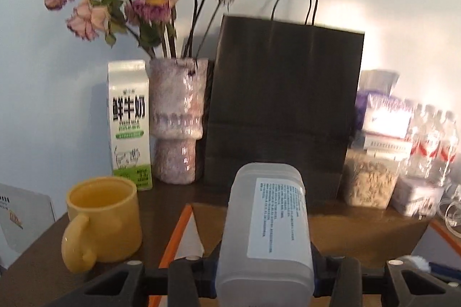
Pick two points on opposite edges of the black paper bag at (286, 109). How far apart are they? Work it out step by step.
True size ≈ 24.9 cm
Edge pixels: (211, 99), (353, 119)
Size in the image = √((353 − 211)² + (119 − 99)²) = 143 px
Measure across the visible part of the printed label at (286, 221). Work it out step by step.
True size ≈ 2.4 cm
Edge pixels: (251, 218), (307, 224)
Size in the image = √((307 − 251)² + (224 − 218)²) = 56 px
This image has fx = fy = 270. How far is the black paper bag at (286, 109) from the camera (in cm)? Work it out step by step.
Distance from the camera = focal length × true size / size in the image = 270 × 24.9 / 143 = 47.0 cm
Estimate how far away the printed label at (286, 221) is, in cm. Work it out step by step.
Distance from the camera = focal length × true size / size in the image = 270 × 2.4 / 56 = 11.6 cm
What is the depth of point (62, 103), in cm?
54.6
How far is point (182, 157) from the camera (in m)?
0.490
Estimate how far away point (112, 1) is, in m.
0.337
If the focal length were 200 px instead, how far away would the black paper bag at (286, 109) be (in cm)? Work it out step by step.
Distance from the camera = focal length × true size / size in the image = 200 × 24.9 / 143 = 34.8 cm
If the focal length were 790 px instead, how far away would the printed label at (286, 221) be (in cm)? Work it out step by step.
Distance from the camera = focal length × true size / size in the image = 790 × 2.4 / 56 = 33.9 cm
